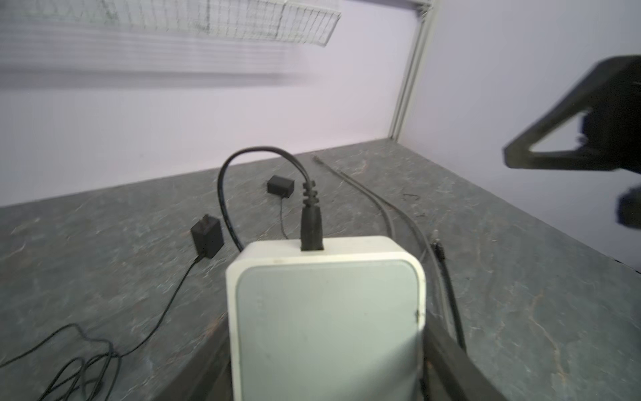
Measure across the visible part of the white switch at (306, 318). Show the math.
Physical size ≈ 6.9 cm
Opposite edges: (229, 318), (424, 318)
Apparent size = 424 - 229 = 195 px
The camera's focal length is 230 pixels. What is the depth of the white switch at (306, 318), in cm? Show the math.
Depth = focal length · physical size / apparent size = 230 · 6.9 / 195 = 8.1 cm
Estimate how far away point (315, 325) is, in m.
0.08
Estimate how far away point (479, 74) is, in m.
0.64
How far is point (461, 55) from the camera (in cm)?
66.3
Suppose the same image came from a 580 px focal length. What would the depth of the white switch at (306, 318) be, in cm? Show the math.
Depth = focal length · physical size / apparent size = 580 · 6.9 / 195 = 20.5 cm
